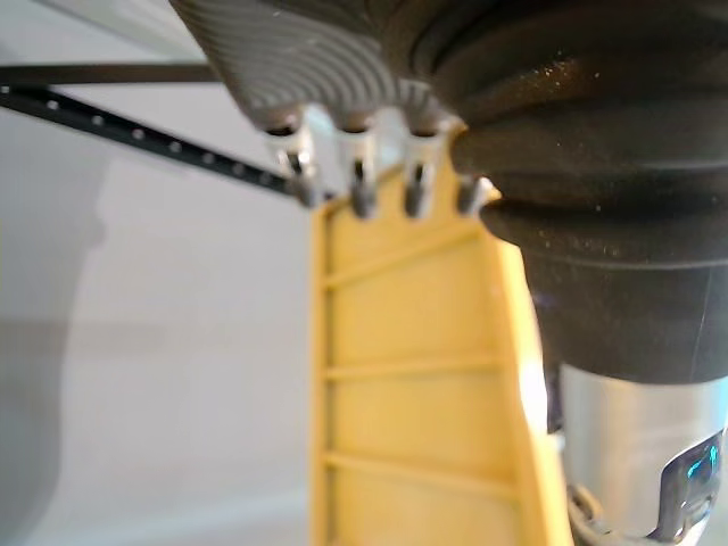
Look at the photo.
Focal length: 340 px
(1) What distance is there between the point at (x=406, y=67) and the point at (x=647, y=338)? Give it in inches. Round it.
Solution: The distance is about 3 inches.
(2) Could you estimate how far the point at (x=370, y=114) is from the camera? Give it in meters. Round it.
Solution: Roughly 0.09 meters from the viewpoint.
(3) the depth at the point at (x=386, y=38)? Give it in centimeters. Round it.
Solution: Somewhere near 5 centimeters.
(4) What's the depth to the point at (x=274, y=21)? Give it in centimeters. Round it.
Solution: The depth is 6 centimeters.
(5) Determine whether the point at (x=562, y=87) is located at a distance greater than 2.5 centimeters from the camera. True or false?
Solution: True.
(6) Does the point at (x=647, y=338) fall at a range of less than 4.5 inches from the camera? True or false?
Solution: True.
